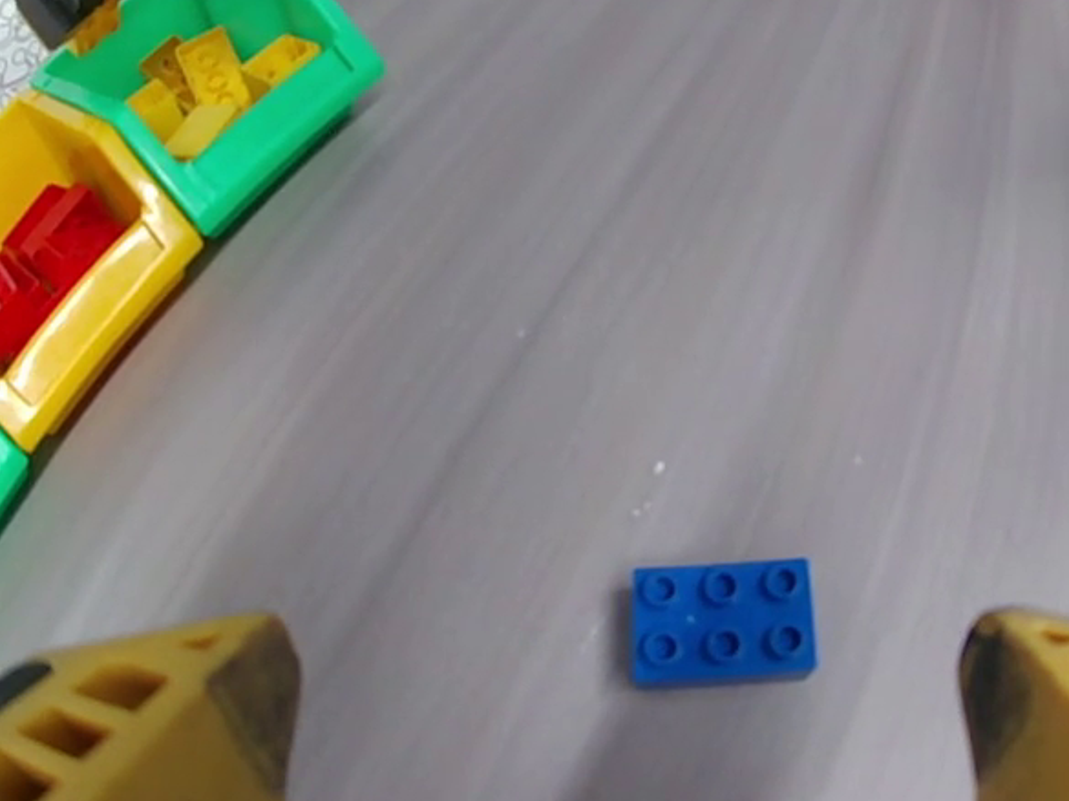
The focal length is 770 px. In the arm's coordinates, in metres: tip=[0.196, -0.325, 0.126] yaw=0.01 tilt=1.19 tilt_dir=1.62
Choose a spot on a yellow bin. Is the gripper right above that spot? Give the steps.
Yellow bin: pixel (41, 143)
Going straight down, the gripper lands at: (662, 754)
Offset right in the picture ≈ -0.327 m
Offset up in the picture ≈ 0.256 m
Picture right, in the arm's axes = (cos(yaw), sin(yaw)) = (cos(0.01), sin(0.01)) = (1.000, 0.010)
Picture up, in the arm's axes = (-sin(yaw), cos(yaw)) = (-0.010, 1.000)
Move = offset right × picture right + offset up × picture up = -0.327 × (1.000, 0.010) + 0.256 × (-0.010, 1.000) = (-0.330, 0.253) m
Goal = tip + move = (0.196, -0.325) + (-0.330, 0.253) = (-0.134, -0.072) m
Length of the move = √((-0.330)² + 0.253²) = 0.416 m
Lined up (within 0.02 m)? 0.416 ≥ 0.02, so no
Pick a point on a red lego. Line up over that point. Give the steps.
Red lego: pixel (6, 302)
Going straight down, the gripper lands at: (662, 754)
Offset right in the picture ≈ -0.276 m
Offset up in the picture ≈ 0.141 m
Picture right, in the arm's axes = (cos(yaw), sin(yaw)) = (cos(0.01), sin(0.01)) = (1.000, 0.010)
Picture up, in the arm's axes = (-sin(yaw), cos(yaw)) = (-0.010, 1.000)
Move = offset right × picture right + offset up × picture up = -0.276 × (1.000, 0.010) + 0.141 × (-0.010, 1.000) = (-0.277, 0.138) m
Goal = tip + move = (0.196, -0.325) + (-0.277, 0.138) = (-0.081, -0.187) m
Length of the move = √((-0.277)² + 0.138²) = 0.309 m
Lined up already (within 0.02 m)? 0.309 ≥ 0.02, so no
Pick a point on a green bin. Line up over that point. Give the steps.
Green bin: pixel (183, 0)
Going straight down, the gripper lands at: (662, 754)
Offset right in the picture ≈ -0.260 m
Offset up in the picture ≈ 0.356 m
Picture right, in the arm's axes = (cos(yaw), sin(yaw)) = (cos(0.01), sin(0.01)) = (1.000, 0.010)
Picture up, in the arm's axes = (-sin(yaw), cos(yaw)) = (-0.010, 1.000)
Move = offset right × picture right + offset up × picture up = -0.260 × (1.000, 0.010) + 0.356 × (-0.010, 1.000) = (-0.264, 0.353) m
Goal = tip + move = (0.196, -0.325) + (-0.264, 0.353) = (-0.068, 0.028) m
Length of the move = √((-0.264)² + 0.353²) = 0.441 m
Lined up already (within 0.02 m)? 0.441 ≥ 0.02, so no
